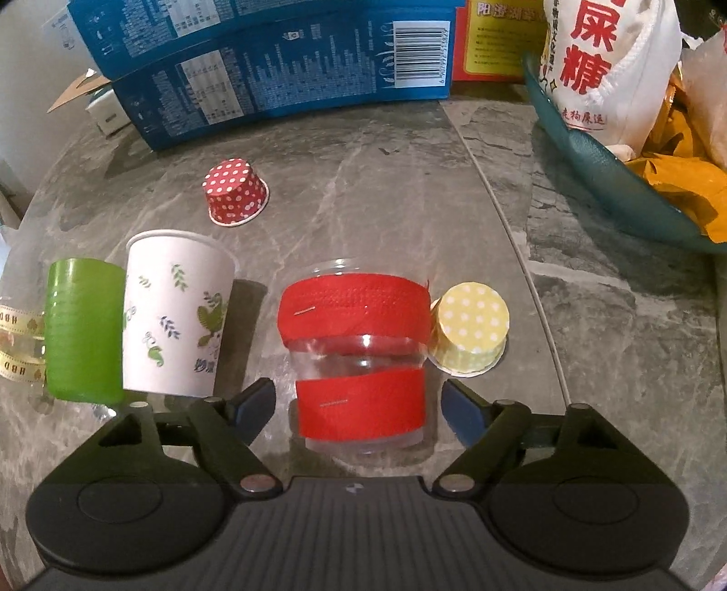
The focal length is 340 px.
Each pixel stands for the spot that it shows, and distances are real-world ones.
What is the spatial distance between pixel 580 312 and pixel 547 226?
0.066 meters

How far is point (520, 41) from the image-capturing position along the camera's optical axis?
224 millimetres

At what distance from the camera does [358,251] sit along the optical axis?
21.1cm

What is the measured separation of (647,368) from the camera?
16.0 cm

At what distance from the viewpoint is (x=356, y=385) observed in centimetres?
12.1

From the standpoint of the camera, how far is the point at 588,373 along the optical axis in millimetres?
165

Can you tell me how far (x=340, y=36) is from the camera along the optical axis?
20.7 centimetres

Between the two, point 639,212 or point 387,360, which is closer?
point 387,360

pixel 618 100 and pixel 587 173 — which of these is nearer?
pixel 618 100

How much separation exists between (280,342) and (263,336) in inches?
0.44

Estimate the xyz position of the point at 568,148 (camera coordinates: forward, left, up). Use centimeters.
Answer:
(17.8, -13.9, 10.4)

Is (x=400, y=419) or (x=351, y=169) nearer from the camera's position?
(x=400, y=419)

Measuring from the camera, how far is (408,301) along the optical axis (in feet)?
0.428

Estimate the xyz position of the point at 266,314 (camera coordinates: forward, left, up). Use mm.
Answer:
(199, 57, -6)

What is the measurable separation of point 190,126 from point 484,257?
28.7cm

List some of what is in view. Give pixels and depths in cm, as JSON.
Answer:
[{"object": "marble desk", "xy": [363, 182], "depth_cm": 23.5}]

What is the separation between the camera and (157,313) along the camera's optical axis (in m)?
0.140

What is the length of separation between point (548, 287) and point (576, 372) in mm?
56
